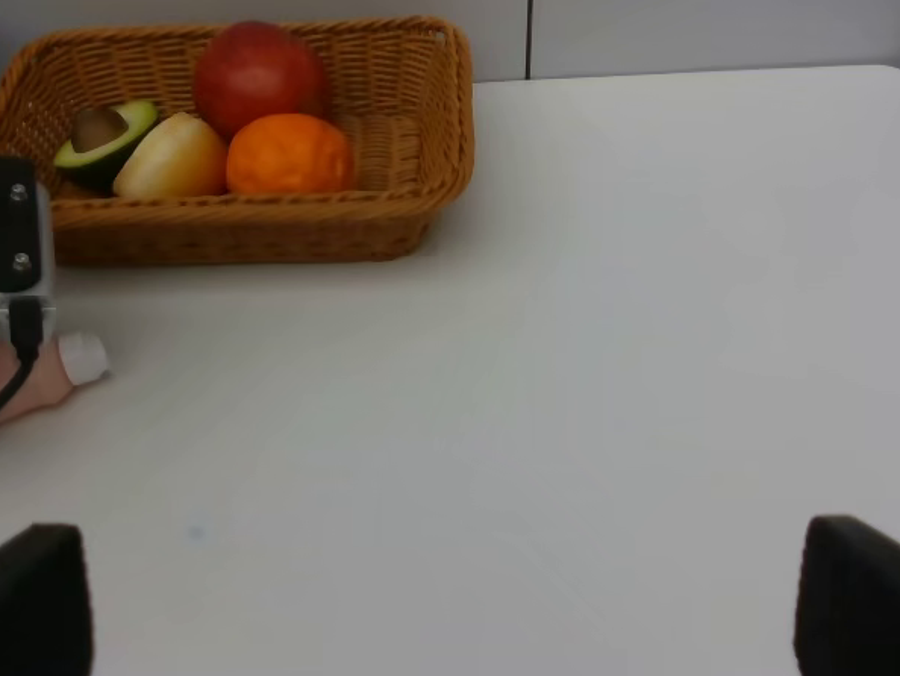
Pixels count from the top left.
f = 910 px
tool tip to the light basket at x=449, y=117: 0.443 m
